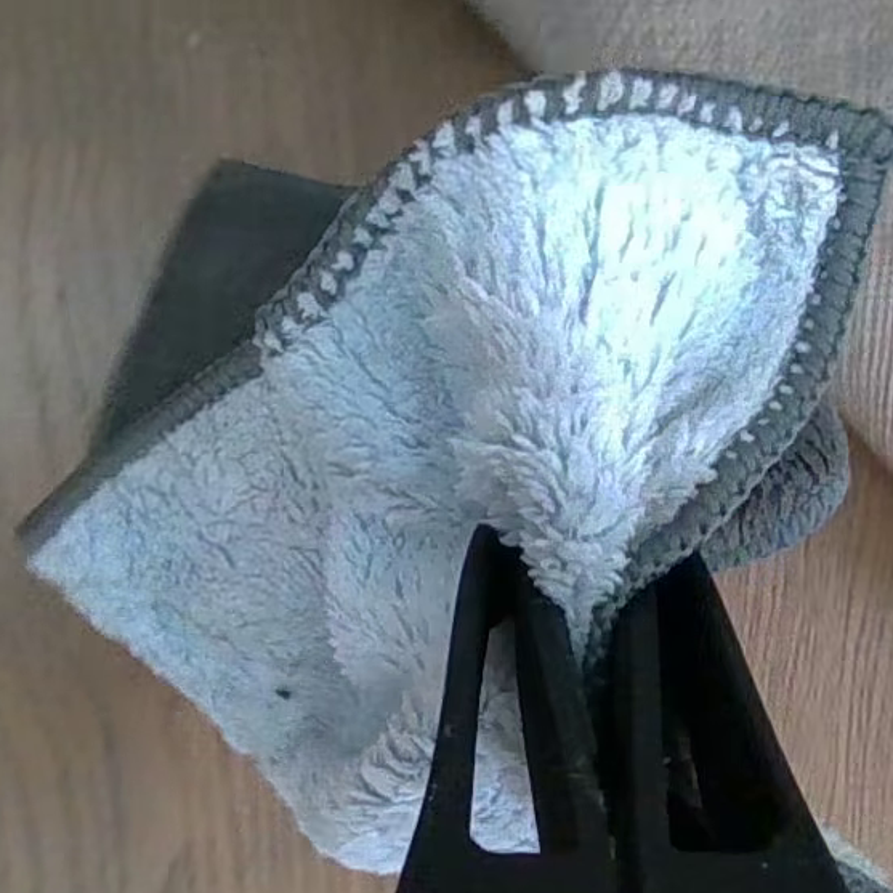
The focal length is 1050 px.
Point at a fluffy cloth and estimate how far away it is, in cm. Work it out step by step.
Location: (528, 364)
Edge pixels: (340, 215), (679, 556)
Apparent size = sqrt((679 - 340)**2 + (556 - 215)**2) = 481 px
Physical size ~ 4.9 cm
Distance = focal length * physical size / apparent size = 1050 * 4.9 / 481 = 10.7 cm
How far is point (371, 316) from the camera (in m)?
0.110
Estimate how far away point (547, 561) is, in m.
0.101
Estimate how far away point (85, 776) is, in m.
0.263
